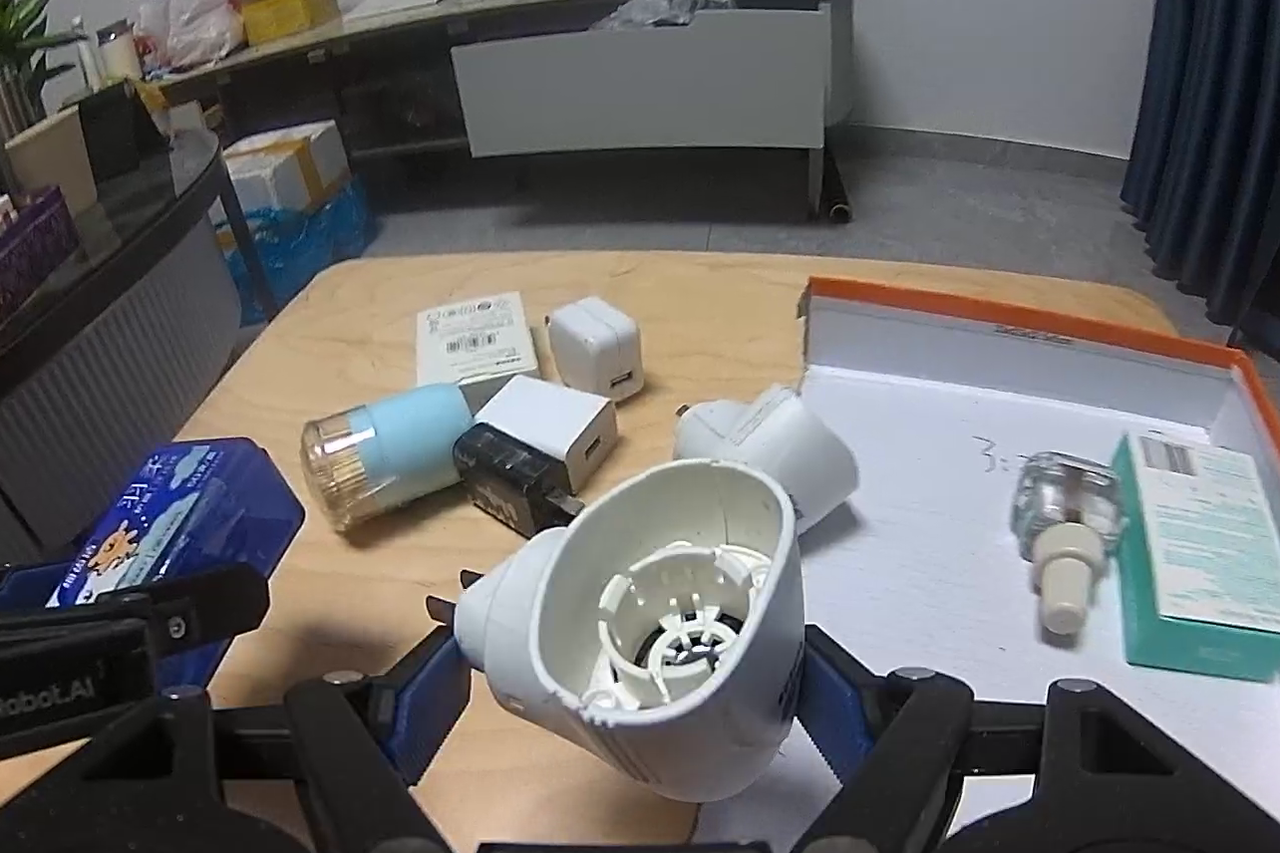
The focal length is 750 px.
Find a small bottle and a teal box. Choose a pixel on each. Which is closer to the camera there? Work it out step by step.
Small bottle: at (382, 454), depth ≈ 28.6 cm
Teal box: at (1157, 639), depth ≈ 20.5 cm
Comparison: 20.5 < 28.6
Answer: teal box
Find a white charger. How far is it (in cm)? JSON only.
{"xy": [593, 338], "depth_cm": 32.6}
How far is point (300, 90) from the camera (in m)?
1.26
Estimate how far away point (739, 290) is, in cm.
42.3
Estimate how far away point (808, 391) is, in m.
0.34
